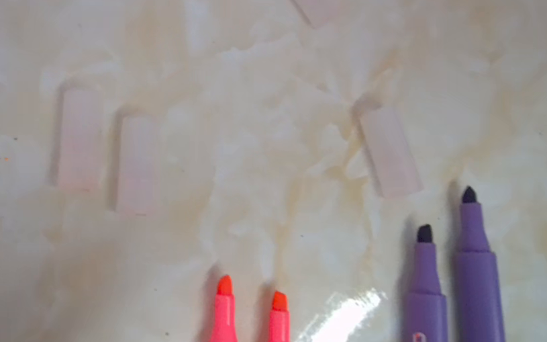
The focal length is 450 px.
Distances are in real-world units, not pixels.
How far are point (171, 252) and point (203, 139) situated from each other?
46 millimetres

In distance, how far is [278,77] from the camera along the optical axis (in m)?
0.203

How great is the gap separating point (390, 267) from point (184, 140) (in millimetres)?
102

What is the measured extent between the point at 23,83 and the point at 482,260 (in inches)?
7.85

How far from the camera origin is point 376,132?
0.705 ft

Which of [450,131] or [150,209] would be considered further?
[450,131]

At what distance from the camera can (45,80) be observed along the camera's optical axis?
0.168 meters

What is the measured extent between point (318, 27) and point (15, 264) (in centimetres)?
15.9

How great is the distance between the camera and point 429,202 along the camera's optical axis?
0.219 meters

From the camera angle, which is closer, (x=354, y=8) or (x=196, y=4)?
(x=196, y=4)

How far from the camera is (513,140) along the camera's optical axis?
24.0 cm

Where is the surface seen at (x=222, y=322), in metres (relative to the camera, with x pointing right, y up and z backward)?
(-0.020, -0.054, -0.170)

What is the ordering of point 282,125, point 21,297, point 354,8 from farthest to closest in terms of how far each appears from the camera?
point 354,8, point 282,125, point 21,297

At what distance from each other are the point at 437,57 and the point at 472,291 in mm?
99

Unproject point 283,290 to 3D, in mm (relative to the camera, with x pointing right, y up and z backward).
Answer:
(3, -46, -190)

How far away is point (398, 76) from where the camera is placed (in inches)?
8.80

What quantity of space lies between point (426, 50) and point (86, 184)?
0.538 ft

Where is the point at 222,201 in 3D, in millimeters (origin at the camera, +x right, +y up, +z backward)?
(-22, -12, -186)

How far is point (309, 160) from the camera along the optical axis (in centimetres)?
20.2

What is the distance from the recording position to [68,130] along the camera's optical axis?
0.551 feet

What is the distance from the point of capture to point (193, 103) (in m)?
0.188

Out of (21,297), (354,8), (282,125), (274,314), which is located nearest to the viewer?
(21,297)

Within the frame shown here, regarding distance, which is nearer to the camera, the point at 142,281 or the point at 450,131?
the point at 142,281
